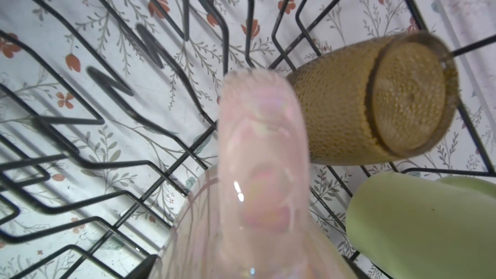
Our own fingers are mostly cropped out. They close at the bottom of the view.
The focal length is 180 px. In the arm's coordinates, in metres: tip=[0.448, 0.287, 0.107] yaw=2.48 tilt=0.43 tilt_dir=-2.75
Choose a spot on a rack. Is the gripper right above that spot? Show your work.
Rack: at (107, 79)
Going straight down, the gripper lands at: (226, 208)
Offset right in the picture ≈ -0.090 m
Offset up in the picture ≈ 0.105 m
Picture right, in the arm's axes = (cos(yaw), sin(yaw)) = (cos(2.48), sin(2.48)) = (-0.789, 0.614)
Picture up, in the arm's axes = (-sin(yaw), cos(yaw)) = (-0.614, -0.789)
Move = offset right × picture right + offset up × picture up = -0.090 × (-0.789, 0.614) + 0.105 × (-0.614, -0.789) = (0.007, -0.138) m
New position = tip + move = (0.448, 0.287) + (0.007, -0.138) = (0.455, 0.149) m
Distance to move = √(0.007² + (-0.138)²) = 0.138 m
Lined up (within 0.02 m)? 0.138 ≥ 0.02, so no
